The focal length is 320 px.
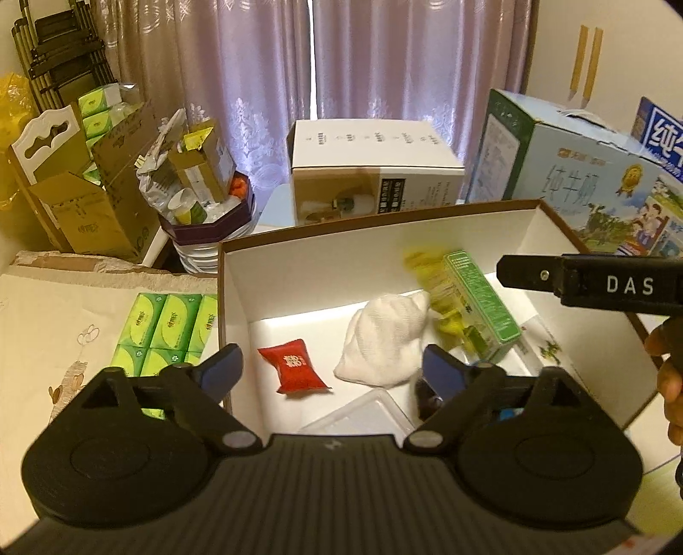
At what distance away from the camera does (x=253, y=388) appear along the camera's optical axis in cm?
26.1

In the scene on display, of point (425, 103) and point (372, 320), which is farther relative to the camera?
point (425, 103)

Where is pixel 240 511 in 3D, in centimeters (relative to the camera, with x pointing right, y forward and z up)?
(-1.5, 4.0, -4.0)

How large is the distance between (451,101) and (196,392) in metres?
1.33

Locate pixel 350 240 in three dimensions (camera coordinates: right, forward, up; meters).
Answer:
(0.015, 0.278, 0.026)

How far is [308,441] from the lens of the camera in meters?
0.06

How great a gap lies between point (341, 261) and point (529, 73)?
1205 millimetres

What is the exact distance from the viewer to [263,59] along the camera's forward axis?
3.452ft

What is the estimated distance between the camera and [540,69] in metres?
0.78

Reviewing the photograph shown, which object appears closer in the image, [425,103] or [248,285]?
[248,285]

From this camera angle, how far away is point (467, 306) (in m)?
0.29

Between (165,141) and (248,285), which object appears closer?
(248,285)

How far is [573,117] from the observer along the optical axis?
29.2 cm

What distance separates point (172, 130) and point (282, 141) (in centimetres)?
59.9

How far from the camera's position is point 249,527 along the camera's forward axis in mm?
37

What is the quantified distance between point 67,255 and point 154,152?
489 mm

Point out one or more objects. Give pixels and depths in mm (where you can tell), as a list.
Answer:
- yellow snack bag (436,290): 322 mm
- green carton (478,299): 282 mm
- red candy packet (293,370): 267 mm
- white carton (376,171): 301 mm
- brown-rimmed white box (299,265): 284 mm
- clear plastic tray (363,414)

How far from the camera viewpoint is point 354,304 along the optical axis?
34.6cm
